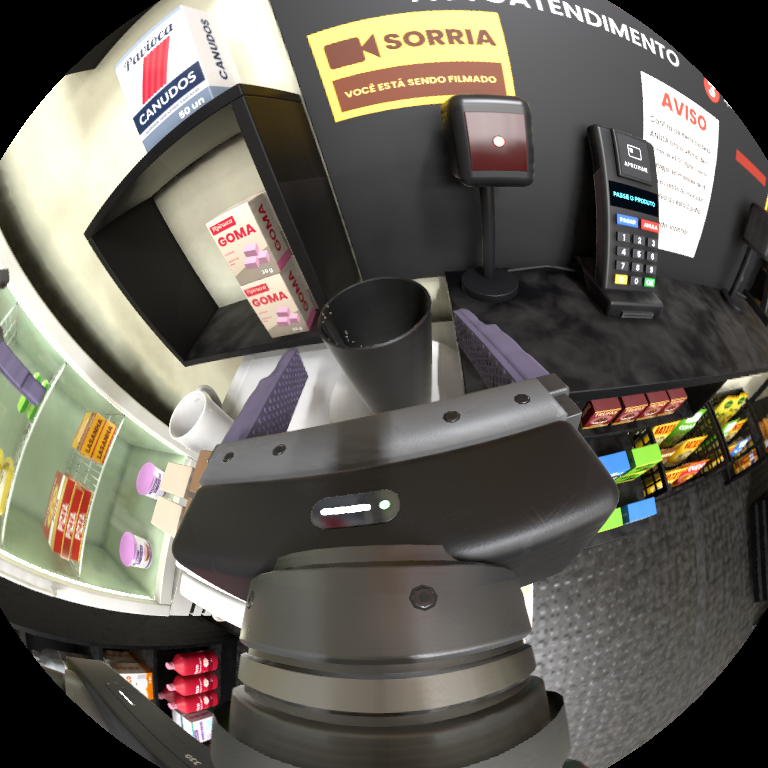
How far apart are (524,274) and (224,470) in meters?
0.422

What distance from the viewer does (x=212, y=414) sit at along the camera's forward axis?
1.004ft

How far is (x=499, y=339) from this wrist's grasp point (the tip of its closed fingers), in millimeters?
88

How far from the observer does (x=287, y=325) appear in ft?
1.067

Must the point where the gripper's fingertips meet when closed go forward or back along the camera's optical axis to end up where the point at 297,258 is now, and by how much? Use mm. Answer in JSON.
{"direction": "forward", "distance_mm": 53}

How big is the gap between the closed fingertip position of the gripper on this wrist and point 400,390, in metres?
0.078

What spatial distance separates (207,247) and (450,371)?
1.509 ft

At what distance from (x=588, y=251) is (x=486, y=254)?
0.652 ft

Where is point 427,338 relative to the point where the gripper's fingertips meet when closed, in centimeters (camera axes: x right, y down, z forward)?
(4.2, -1.2, 4.2)

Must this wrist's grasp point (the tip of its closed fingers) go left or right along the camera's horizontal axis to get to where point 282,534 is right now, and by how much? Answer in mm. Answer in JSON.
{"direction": "left", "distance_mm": 17}

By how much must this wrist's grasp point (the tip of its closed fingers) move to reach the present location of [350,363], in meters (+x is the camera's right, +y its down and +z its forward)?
(-0.023, 0.011, 0.037)

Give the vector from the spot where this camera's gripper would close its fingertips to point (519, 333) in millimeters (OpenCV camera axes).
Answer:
(159, -30, 91)

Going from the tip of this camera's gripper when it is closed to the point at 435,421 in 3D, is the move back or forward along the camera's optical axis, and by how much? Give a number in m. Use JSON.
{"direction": "back", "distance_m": 0.115}

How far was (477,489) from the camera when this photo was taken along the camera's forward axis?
48 mm

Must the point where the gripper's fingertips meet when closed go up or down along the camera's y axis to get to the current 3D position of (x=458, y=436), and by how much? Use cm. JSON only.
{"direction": "down", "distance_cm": 4.0}

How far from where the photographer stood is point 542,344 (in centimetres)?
25.8

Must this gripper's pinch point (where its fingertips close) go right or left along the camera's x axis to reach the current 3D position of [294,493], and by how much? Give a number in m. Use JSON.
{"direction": "left", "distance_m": 0.016}

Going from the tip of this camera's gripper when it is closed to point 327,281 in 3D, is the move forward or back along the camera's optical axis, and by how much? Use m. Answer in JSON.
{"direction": "forward", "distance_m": 0.097}

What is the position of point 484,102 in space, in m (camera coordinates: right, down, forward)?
(0.085, -0.239, 0.124)

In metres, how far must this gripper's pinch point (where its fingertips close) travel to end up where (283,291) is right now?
0.169
